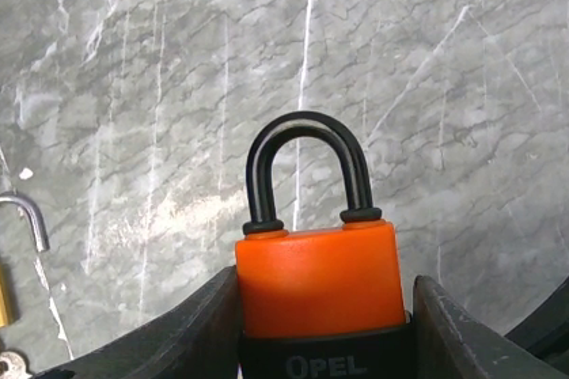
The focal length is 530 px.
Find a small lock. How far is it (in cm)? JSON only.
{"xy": [327, 333], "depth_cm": 13.3}
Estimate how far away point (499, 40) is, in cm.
28.4
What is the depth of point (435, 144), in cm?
28.1
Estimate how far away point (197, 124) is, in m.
0.276
